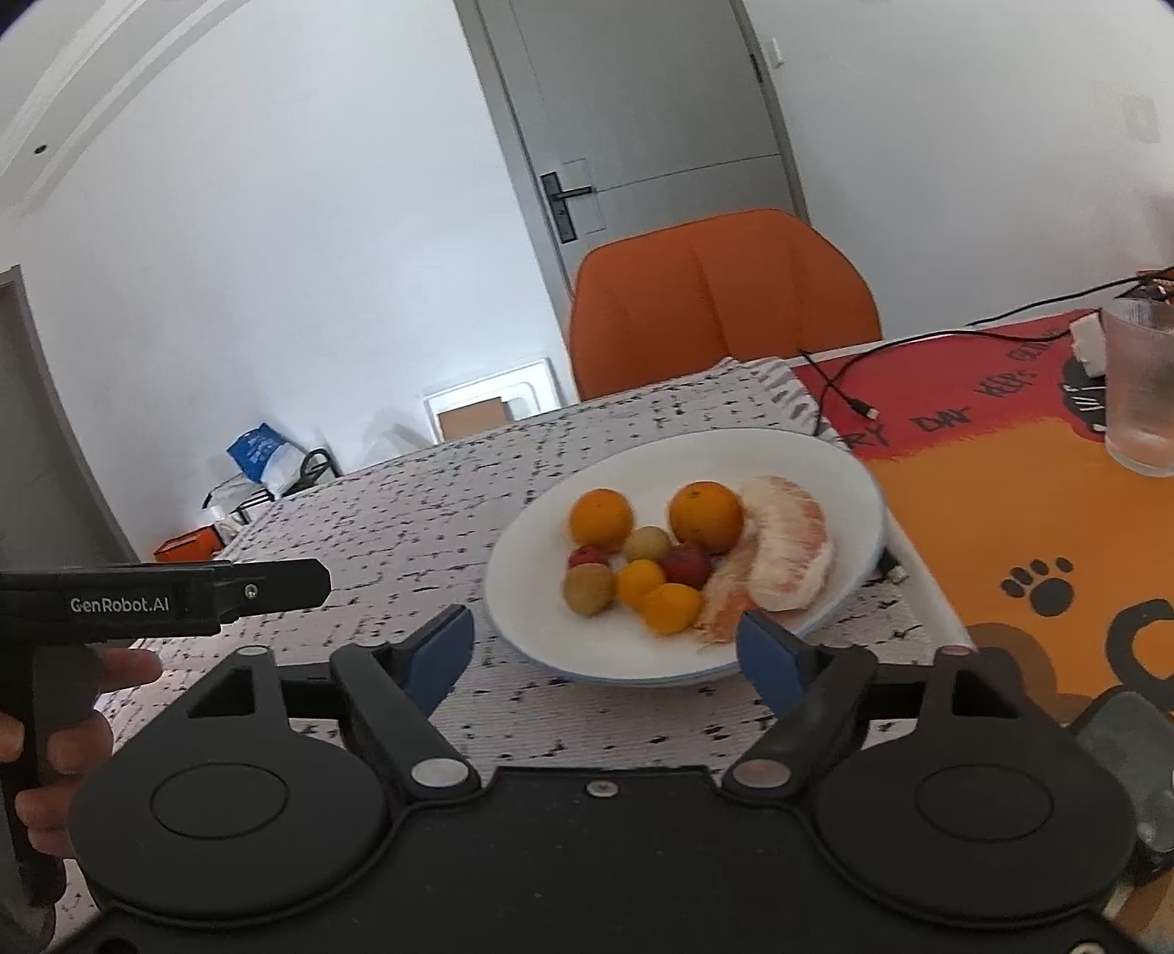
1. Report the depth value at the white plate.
25.5 cm
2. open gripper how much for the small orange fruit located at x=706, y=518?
4.1 cm
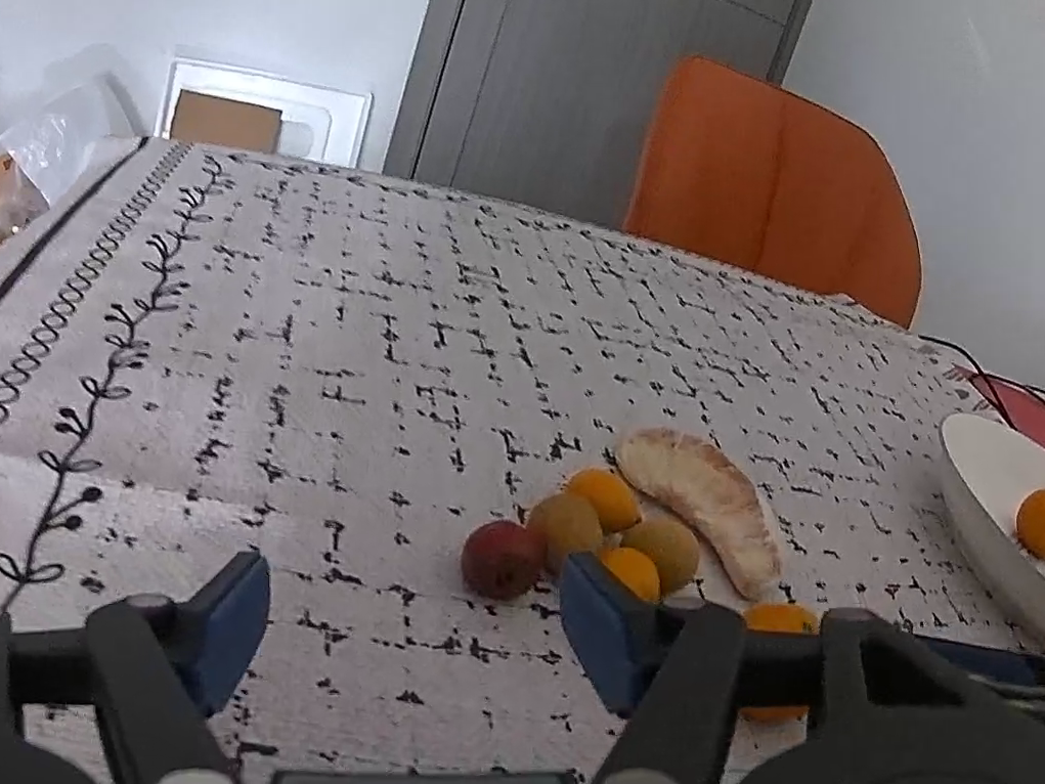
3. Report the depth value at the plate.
38.1 cm
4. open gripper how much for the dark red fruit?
2.6 cm
